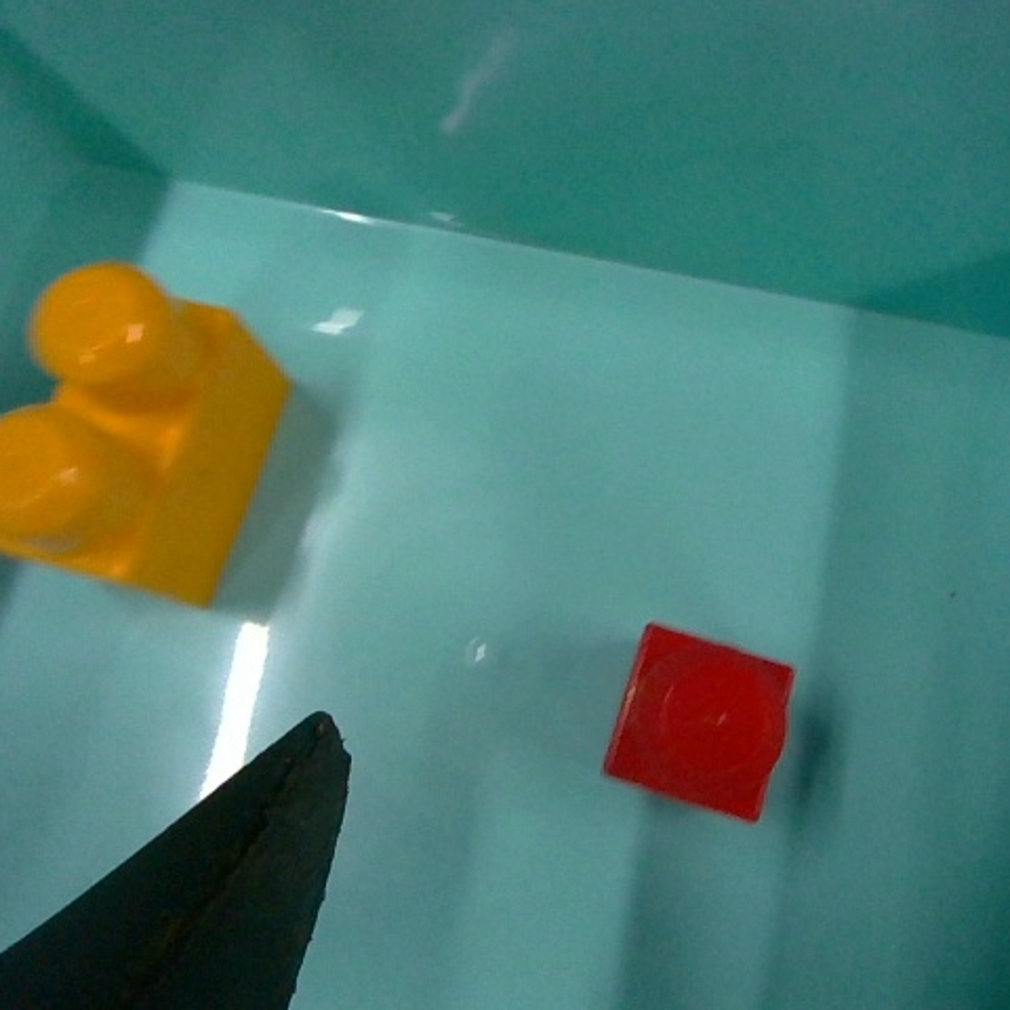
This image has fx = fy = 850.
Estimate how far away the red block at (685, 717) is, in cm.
14.8
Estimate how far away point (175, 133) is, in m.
0.208
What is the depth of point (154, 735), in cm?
19.2
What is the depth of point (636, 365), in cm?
21.5
